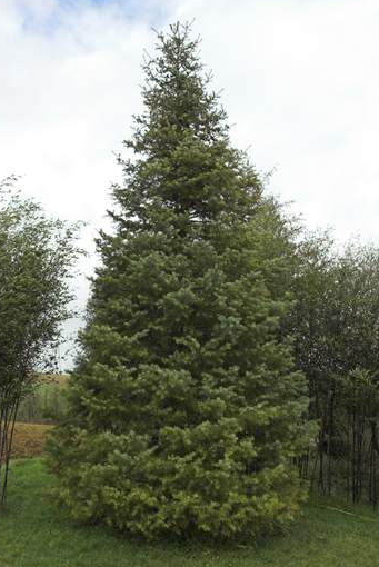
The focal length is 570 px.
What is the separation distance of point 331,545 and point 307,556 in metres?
0.92

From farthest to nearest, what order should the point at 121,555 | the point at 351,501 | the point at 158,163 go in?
the point at 351,501 > the point at 158,163 > the point at 121,555

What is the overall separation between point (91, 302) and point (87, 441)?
2645 mm

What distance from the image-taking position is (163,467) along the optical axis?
8309 mm

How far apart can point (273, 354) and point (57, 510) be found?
4805mm

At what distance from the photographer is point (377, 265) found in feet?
49.9

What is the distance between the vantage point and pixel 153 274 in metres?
9.18

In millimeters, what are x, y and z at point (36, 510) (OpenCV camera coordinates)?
(-2802, 4147, 10521)

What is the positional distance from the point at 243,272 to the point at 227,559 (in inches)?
180

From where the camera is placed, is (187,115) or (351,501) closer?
(187,115)

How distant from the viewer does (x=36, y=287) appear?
10.7 meters

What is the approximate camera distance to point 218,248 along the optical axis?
33.5 feet

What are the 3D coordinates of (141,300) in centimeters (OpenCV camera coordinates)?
(-79, 28, 945)

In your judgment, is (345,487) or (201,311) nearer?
(201,311)

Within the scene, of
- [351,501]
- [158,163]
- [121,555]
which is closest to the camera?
[121,555]

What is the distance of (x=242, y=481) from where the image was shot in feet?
27.8

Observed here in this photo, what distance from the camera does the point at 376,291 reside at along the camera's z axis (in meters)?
13.3

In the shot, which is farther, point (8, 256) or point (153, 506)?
point (8, 256)

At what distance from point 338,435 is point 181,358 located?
371 inches

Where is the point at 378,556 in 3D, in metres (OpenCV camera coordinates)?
(2.92, 4.22, 8.98)

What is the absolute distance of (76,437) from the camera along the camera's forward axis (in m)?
9.20

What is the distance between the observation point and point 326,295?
43.5 ft

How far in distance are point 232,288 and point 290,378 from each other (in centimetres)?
188
